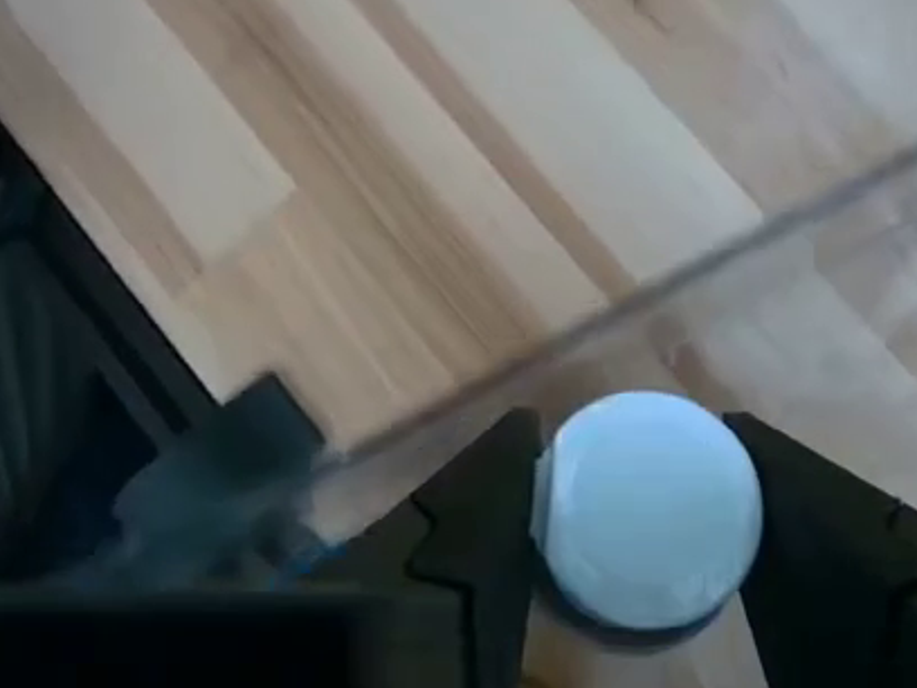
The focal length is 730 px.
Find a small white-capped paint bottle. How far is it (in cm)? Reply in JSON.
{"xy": [646, 513], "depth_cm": 8.1}
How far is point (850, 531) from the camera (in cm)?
6.9
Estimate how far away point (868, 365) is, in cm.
17.9
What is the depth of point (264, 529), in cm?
18.8
